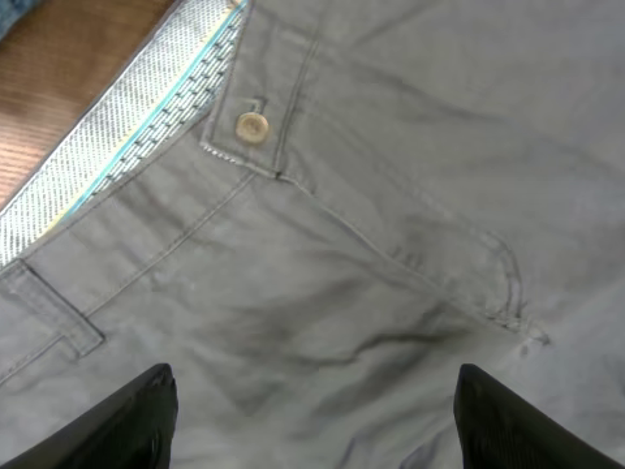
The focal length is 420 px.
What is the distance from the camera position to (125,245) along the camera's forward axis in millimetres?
203

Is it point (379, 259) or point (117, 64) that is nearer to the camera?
point (117, 64)

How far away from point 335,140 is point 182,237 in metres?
0.09

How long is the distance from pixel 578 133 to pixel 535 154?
0.126 ft

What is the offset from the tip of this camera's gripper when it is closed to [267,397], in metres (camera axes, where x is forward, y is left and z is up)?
(0.140, 0.026, -0.057)

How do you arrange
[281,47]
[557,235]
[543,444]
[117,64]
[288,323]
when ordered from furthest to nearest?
[557,235] → [288,323] → [281,47] → [117,64] → [543,444]

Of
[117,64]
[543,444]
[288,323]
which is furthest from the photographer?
[288,323]

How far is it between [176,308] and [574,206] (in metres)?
0.26

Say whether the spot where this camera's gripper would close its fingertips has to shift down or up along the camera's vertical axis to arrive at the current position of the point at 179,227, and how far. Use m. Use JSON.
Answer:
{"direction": "up", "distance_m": 0.037}

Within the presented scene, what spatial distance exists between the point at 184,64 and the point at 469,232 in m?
0.19

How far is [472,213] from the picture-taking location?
0.26 metres

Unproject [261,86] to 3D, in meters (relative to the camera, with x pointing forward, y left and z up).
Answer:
(0.213, 0.026, 0.074)

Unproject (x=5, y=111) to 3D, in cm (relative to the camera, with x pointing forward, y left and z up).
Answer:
(18.2, 13.1, 5.3)

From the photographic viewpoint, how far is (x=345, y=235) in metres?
0.24

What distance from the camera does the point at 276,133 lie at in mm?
218

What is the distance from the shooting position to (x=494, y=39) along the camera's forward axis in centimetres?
25.0

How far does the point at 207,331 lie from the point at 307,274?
61 millimetres

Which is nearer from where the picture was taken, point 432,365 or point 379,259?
point 379,259

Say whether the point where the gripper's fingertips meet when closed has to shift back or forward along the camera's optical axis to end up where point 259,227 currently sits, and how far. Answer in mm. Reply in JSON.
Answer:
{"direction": "forward", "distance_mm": 127}

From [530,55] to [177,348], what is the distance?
0.885ft

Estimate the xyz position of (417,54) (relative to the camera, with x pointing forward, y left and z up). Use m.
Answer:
(0.236, -0.059, 0.101)

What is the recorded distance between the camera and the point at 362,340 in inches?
9.81

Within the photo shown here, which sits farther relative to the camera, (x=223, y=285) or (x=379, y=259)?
(x=379, y=259)

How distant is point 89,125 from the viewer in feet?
0.63

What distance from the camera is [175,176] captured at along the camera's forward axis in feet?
0.68

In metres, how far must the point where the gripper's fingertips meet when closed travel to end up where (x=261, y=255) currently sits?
0.13

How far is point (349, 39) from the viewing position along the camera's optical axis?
0.22m
